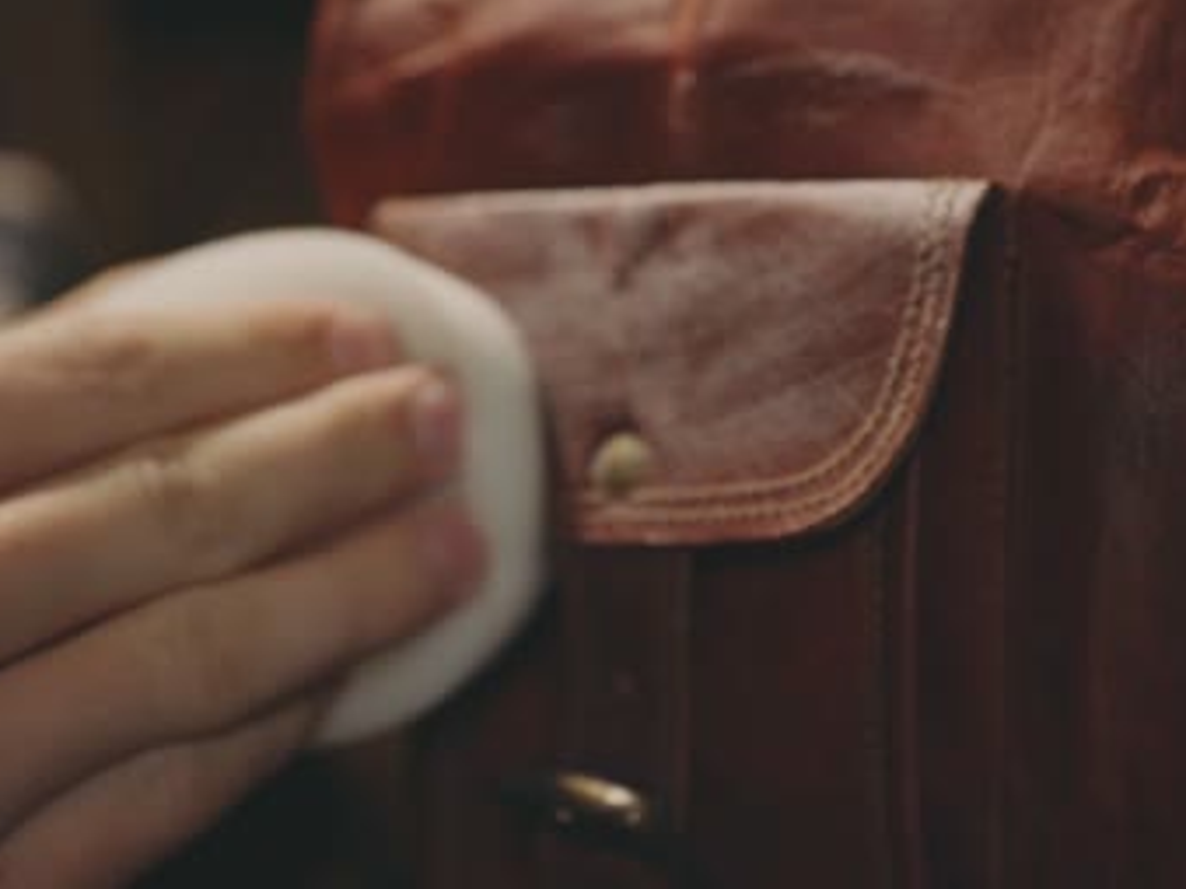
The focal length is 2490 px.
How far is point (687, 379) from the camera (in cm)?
37.9
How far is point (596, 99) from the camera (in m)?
0.400
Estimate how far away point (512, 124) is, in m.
0.413
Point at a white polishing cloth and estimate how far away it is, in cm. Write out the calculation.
Location: (488, 432)
Edge pixels: (313, 229), (498, 649)
Apparent size = √((498 − 313)² + (649 − 229)²) = 459 px
Actual size ≈ 7.3 cm
Distance from the camera = focal length × actual size / apparent size = 2490 × 7.3 / 459 = 39.6 cm
